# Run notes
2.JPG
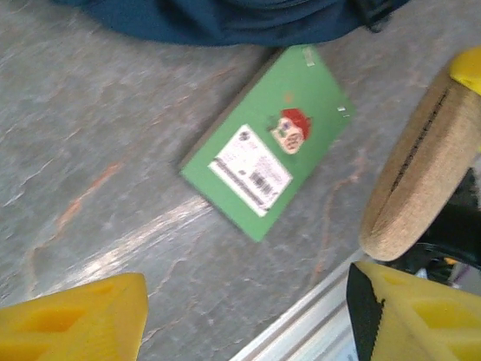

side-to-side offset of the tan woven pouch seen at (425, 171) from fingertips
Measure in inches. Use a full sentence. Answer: In the left-right direction, the tan woven pouch seen at (425, 171) is displaced from the claw by 4.3 inches right.
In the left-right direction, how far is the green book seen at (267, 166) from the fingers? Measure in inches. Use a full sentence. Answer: The side-to-side move that centers the gripper on the green book seen at (267, 166) is 0.6 inches right.
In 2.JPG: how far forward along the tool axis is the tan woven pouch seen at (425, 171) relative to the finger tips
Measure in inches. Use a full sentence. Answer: For the fingertips to be even with the tan woven pouch seen at (425, 171), the arm must advance 4.5 inches.
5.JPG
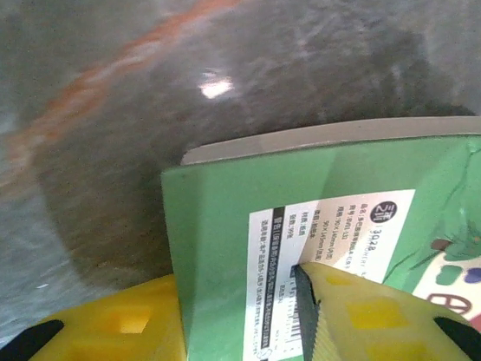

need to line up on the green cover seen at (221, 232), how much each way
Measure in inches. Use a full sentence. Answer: To face the green cover seen at (221, 232) head-on, the hand should translate 0.2 inches left and 1.0 inches up.
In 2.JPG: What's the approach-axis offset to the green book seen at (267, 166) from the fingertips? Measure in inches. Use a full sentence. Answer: The approach-axis offset between the TCP and the green book seen at (267, 166) is 6.5 inches.
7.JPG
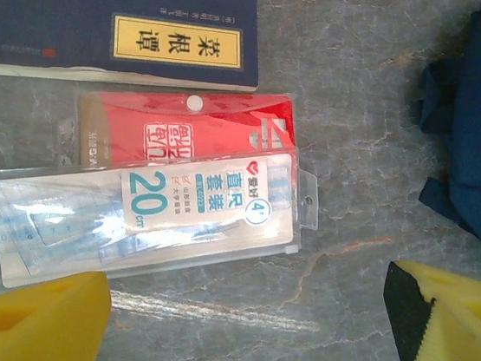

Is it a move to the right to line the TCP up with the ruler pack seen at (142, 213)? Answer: no
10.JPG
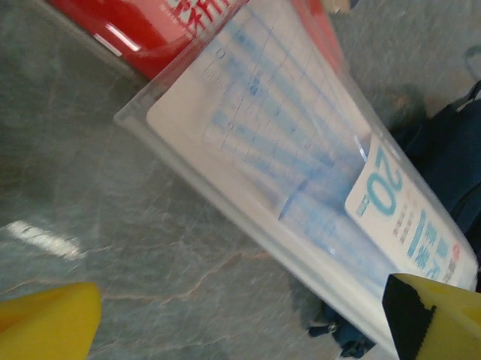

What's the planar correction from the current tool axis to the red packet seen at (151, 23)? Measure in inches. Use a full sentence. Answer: Aiming the tool tip at the red packet seen at (151, 23) without moving forward requires 1.2 inches left and 3.0 inches up.
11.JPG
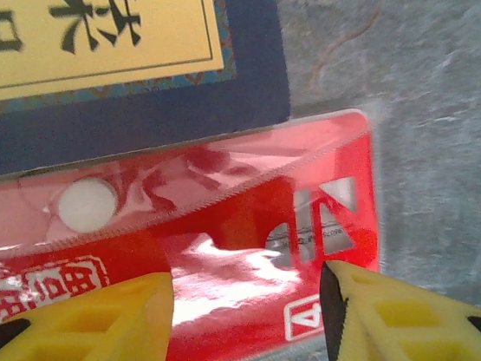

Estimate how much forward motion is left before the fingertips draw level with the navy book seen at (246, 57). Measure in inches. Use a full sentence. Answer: To be level with the navy book seen at (246, 57), the gripper must still advance 0.4 inches.
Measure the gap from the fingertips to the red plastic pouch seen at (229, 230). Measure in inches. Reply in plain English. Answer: Distance from the fingertips to the red plastic pouch seen at (229, 230): 0.5 inches.
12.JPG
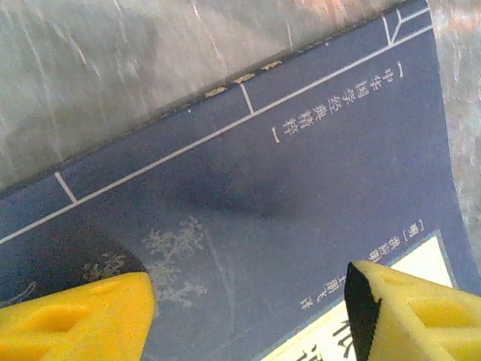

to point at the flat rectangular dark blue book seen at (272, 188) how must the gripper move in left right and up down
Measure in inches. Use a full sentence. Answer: Lining up the fingers on the flat rectangular dark blue book seen at (272, 188) means moving them 0.3 inches right and 0.7 inches up.
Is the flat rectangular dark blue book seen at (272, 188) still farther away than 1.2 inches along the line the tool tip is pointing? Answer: no
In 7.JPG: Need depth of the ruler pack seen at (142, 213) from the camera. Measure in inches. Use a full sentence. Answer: The image puts the ruler pack seen at (142, 213) at a depth of 9.7 inches.
